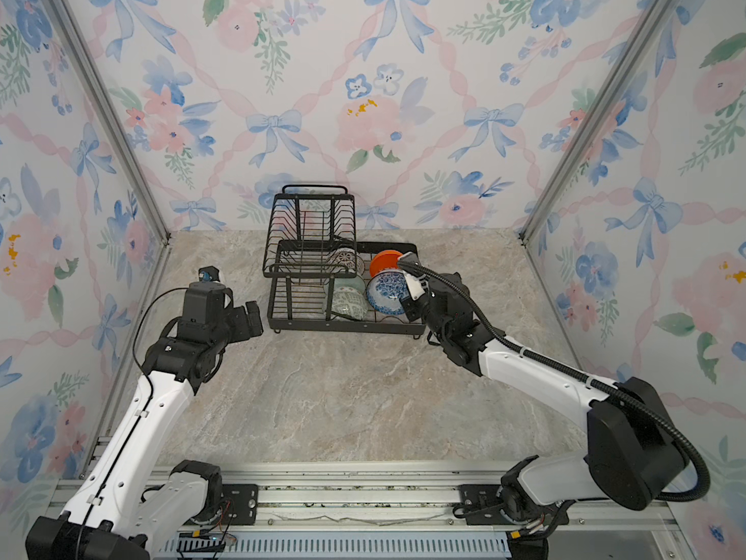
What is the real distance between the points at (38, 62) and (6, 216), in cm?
32.6
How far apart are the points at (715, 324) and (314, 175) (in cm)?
91.1
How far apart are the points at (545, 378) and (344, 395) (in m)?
0.480
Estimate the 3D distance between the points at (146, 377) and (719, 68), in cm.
106.9
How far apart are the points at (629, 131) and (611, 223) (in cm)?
21.1
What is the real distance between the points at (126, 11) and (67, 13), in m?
0.111
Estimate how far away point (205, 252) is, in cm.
117.9
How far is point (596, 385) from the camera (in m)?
0.479
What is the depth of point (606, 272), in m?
0.923
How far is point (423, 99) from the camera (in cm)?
93.8
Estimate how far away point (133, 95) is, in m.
0.920
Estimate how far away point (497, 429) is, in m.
0.853
